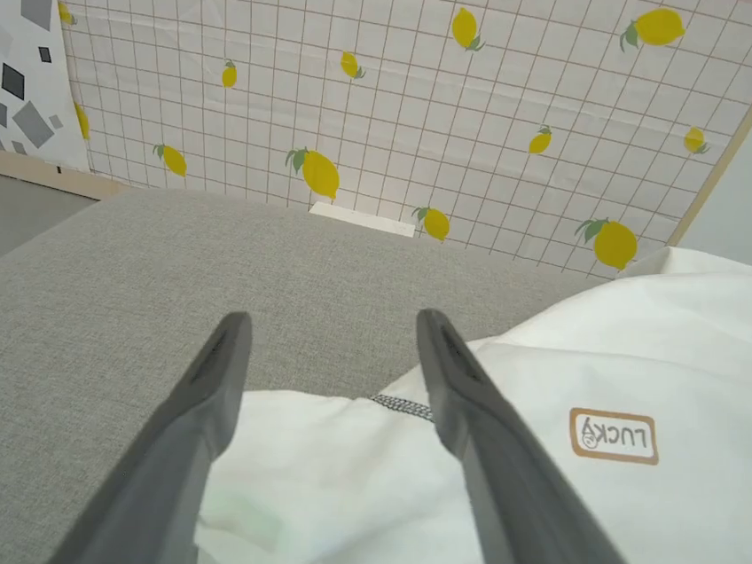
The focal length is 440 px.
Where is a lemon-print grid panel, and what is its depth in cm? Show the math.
Location: (372, 96)
Endpoints: (87, 132), (733, 132)
Span in the image = 733 - 87 = 646 px
True span ≈ 126.1 cm
Depth = focal length * true span / span in the image = 440 * 126.1 / 646 = 85.9 cm
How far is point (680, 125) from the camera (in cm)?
69.2
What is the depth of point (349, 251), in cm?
36.3
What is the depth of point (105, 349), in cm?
25.1
